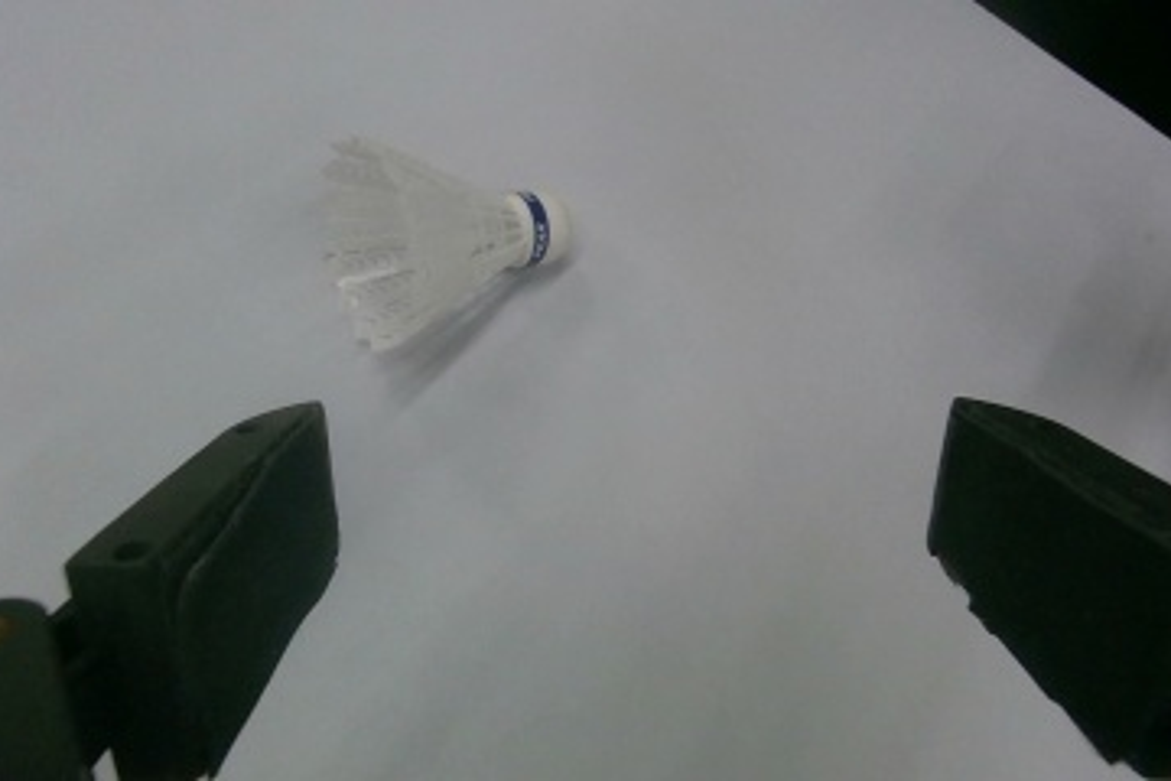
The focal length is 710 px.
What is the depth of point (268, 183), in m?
0.249
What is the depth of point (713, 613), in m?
0.218
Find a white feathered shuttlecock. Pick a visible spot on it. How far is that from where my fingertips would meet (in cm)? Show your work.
Where the fingertips would meet: at (624, 437), depth ~ 11.4 cm
White feathered shuttlecock: at (430, 235), depth ~ 20.4 cm
Ahead = object depth - fingertip depth = 20.4 - 11.4 = 9.0 cm
Right of the fingertips ~ -4.8 cm
Down from the fingertips ~ -5.2 cm
Straight-line distance = sqrt(ahead**2 + right**2 + down**2) = sqrt(9.0**2 + (-4.8)**2 + (-5.2)**2) = 11.4 cm
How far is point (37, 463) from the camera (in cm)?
19.5
